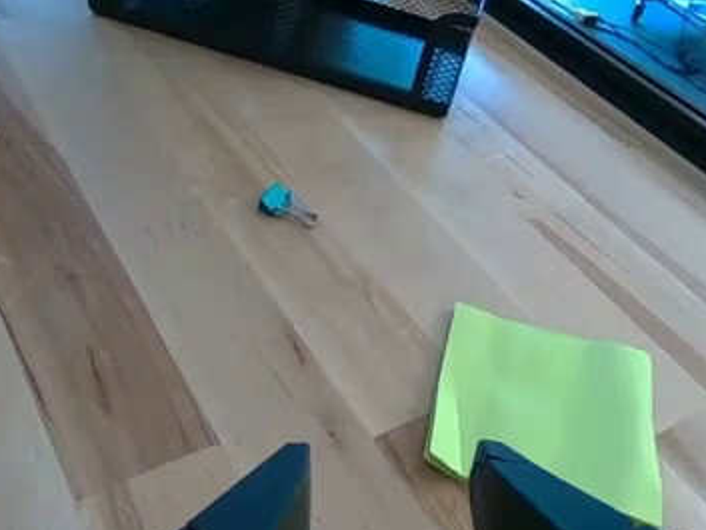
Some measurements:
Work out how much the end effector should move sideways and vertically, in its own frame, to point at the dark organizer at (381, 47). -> 13 mm to the right and 93 mm up
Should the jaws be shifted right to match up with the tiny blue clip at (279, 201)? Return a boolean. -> false
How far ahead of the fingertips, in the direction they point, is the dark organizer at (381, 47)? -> 325 mm
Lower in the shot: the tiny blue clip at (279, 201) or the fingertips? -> the fingertips
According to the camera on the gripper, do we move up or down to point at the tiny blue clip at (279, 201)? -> up
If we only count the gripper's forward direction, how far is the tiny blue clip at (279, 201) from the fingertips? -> 180 mm
